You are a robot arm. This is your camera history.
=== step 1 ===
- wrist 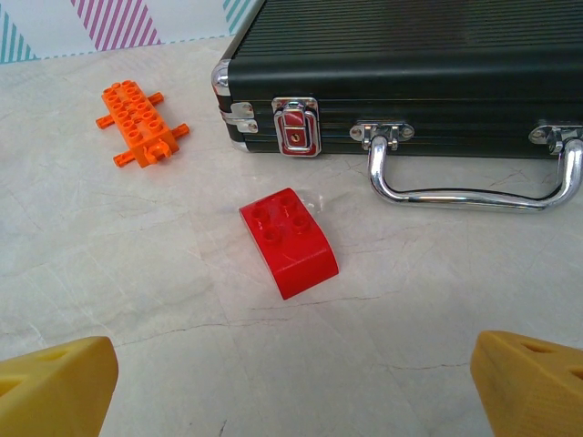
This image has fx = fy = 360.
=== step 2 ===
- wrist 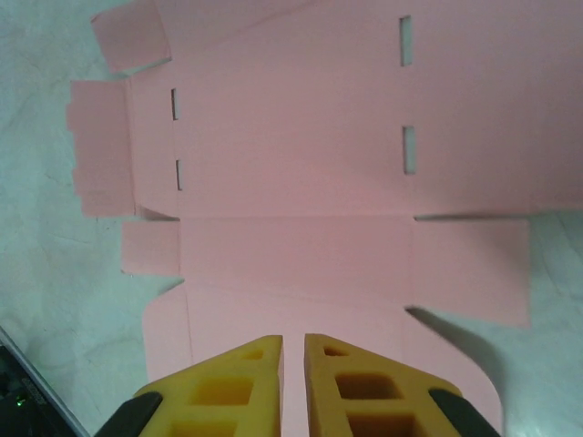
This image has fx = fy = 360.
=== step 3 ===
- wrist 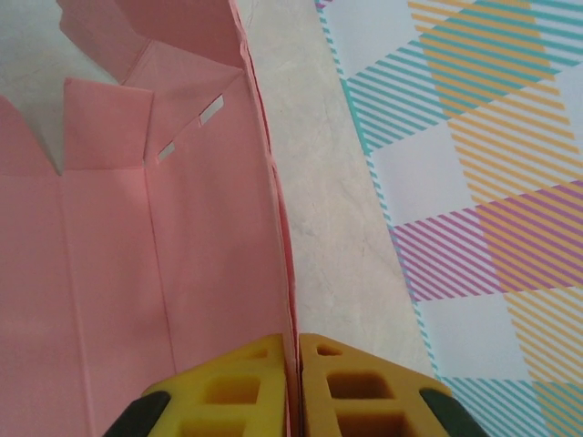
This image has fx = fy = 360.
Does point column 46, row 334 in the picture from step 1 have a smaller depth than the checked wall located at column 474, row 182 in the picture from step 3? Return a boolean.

true

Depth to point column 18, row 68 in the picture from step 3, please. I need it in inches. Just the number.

6.7

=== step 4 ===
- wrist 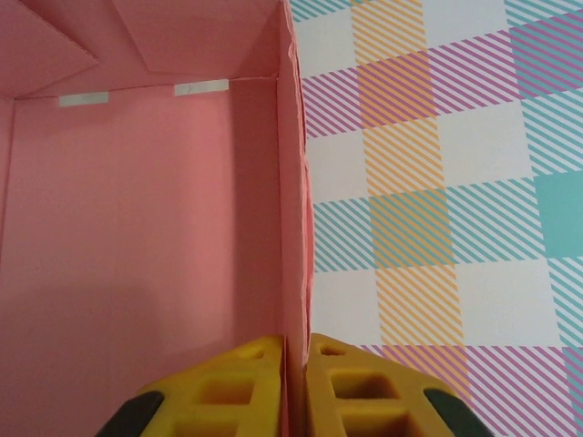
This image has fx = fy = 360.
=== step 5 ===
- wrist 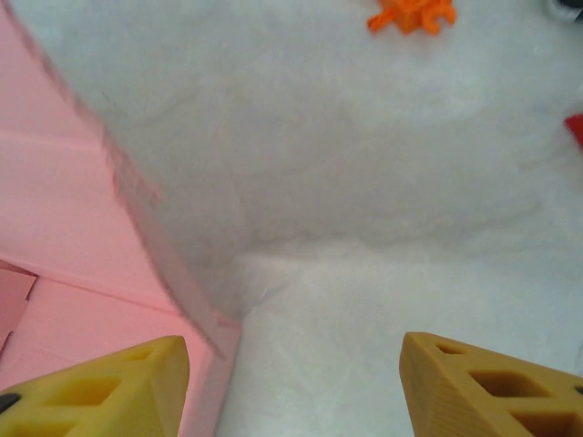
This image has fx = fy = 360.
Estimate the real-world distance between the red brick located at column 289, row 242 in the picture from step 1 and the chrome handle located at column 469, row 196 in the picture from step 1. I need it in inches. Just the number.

4.0

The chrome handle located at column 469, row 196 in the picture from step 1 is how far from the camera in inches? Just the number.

7.5

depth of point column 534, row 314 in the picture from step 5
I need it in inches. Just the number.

6.8

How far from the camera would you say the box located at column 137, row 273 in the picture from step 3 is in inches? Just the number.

6.5

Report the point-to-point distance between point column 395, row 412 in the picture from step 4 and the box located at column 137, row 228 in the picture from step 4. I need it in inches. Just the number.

3.8

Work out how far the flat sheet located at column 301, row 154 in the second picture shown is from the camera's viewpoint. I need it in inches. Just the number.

7.1

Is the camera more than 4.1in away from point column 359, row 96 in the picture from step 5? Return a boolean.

true

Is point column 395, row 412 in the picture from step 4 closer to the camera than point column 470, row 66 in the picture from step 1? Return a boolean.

true

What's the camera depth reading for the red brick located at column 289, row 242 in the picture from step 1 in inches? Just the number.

7.1

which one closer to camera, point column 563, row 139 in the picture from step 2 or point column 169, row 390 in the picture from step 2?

point column 169, row 390 in the picture from step 2

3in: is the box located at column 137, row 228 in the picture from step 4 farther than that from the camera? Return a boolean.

true

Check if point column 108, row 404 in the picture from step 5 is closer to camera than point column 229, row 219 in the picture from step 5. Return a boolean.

true

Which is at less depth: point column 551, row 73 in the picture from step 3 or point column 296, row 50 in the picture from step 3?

point column 551, row 73 in the picture from step 3

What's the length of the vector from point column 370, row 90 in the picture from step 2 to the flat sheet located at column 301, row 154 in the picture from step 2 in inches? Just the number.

1.7

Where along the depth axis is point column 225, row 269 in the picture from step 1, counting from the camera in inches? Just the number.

7.7

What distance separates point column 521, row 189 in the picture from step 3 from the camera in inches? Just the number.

12.1

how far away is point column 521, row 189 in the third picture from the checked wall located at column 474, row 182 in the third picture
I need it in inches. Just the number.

1.5

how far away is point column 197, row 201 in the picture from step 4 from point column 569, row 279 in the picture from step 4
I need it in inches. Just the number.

15.3

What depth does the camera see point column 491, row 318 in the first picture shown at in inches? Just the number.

6.2

